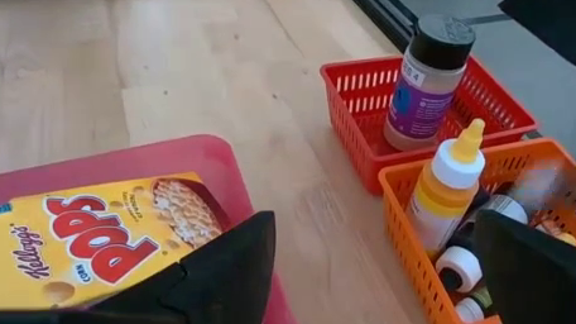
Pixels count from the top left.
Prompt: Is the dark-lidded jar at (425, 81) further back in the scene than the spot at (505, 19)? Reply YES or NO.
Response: NO

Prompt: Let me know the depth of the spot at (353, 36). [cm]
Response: 48

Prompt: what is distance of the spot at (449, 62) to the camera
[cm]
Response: 28

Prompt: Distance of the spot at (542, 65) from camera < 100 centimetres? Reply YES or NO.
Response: NO

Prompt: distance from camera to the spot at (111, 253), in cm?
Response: 20

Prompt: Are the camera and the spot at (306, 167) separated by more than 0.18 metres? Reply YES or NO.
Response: YES

